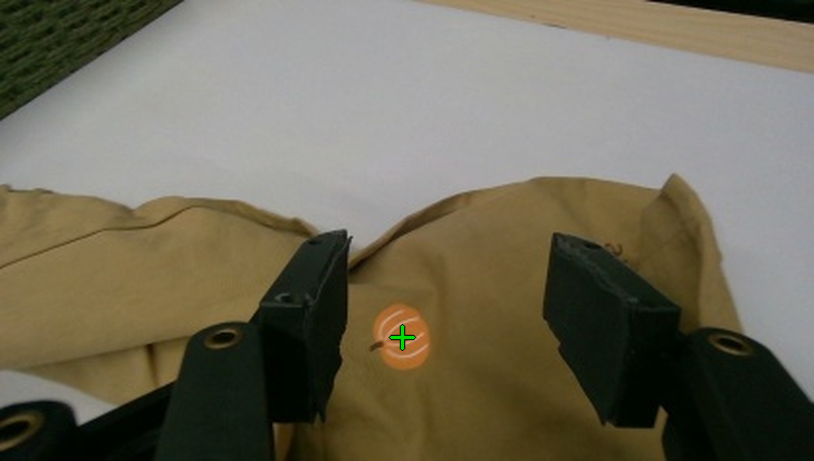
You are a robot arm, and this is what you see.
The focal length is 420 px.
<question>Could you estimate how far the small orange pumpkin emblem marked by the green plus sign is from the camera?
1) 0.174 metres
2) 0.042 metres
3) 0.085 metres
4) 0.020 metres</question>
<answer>1)</answer>
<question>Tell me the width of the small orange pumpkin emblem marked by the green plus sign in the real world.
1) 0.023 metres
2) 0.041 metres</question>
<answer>1)</answer>
